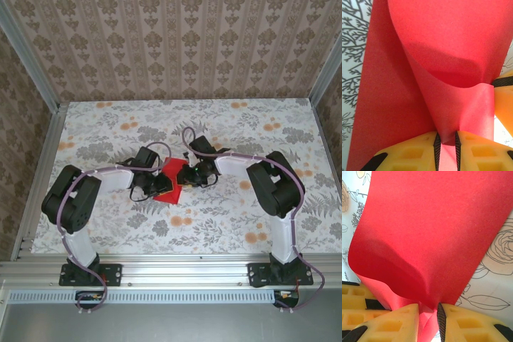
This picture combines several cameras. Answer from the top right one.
[request] Estimate the distance between the fingertips and the sheet at (450, 43). I need it in centimeters.
[reply] 6.0
